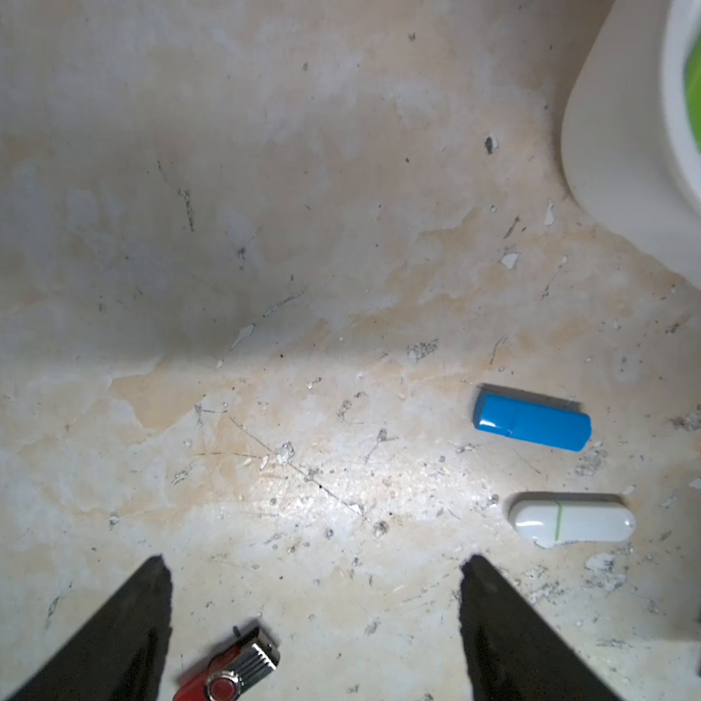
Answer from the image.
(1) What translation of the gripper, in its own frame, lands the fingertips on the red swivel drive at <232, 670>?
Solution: left: 1.9 inches, then down: 4.9 inches, then forward: 1.6 inches
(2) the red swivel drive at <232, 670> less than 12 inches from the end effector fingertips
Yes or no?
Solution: yes
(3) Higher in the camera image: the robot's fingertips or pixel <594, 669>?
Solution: the robot's fingertips
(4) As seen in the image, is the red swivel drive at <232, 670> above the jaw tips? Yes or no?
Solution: no
